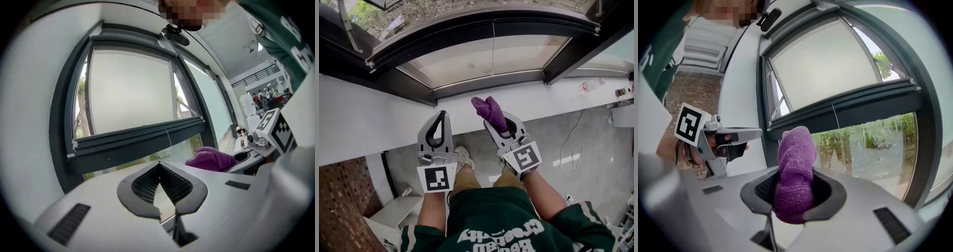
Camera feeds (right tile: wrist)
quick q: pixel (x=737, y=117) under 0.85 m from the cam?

yes

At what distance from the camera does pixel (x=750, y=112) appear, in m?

approx. 0.455 m

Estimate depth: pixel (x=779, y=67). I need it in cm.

approx. 60.4 cm

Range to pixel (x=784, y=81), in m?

approx. 0.631 m

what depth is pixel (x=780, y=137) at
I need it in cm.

approx. 43.4 cm

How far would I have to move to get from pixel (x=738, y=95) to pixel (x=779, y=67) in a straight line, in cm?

approx. 49.3 cm

